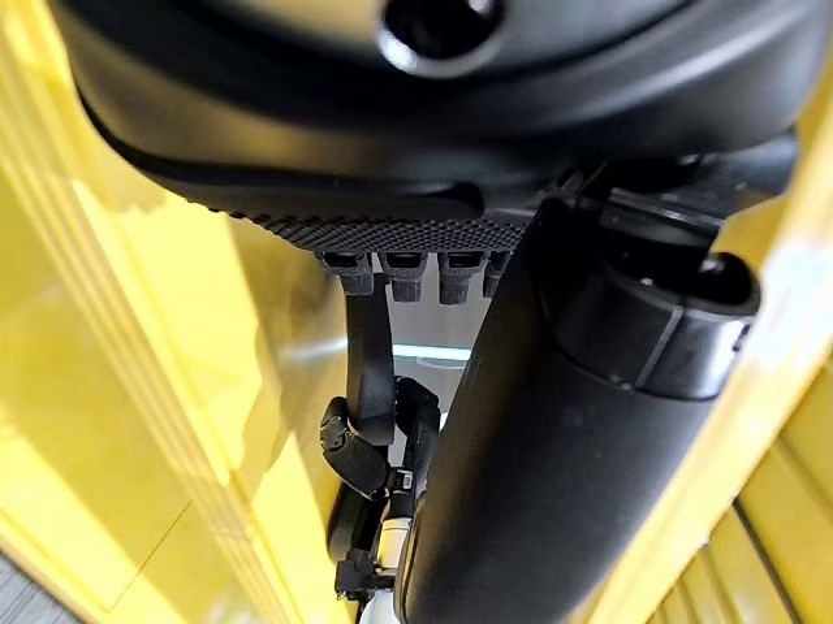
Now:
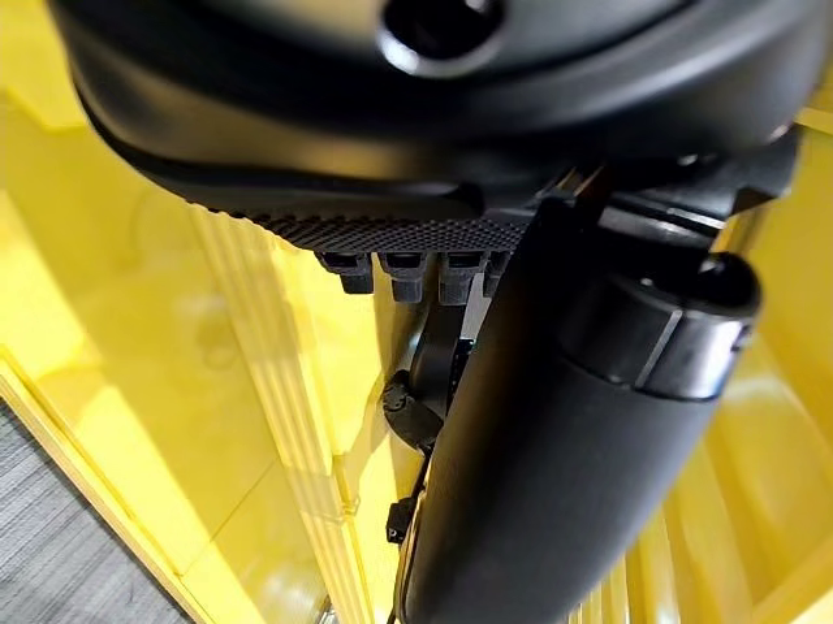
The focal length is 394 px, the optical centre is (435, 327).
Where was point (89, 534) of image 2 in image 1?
[5, 581]
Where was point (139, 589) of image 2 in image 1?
out of view
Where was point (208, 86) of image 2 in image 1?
on the gripper
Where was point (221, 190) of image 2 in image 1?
on the gripper
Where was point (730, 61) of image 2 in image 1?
on the gripper
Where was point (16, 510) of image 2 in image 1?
out of view
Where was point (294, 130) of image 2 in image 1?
on the gripper
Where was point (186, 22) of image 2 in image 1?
on the gripper
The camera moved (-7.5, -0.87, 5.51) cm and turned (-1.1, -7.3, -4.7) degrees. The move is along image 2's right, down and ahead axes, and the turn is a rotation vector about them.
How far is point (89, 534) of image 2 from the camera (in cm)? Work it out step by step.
Same point in image 1: (5, 581)
Lens distortion: too large to triangulate
Depth ≈ 66.0 cm
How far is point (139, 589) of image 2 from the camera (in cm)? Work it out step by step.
Same point in image 1: out of view, so can't triangulate
Depth ≈ 75.6 cm
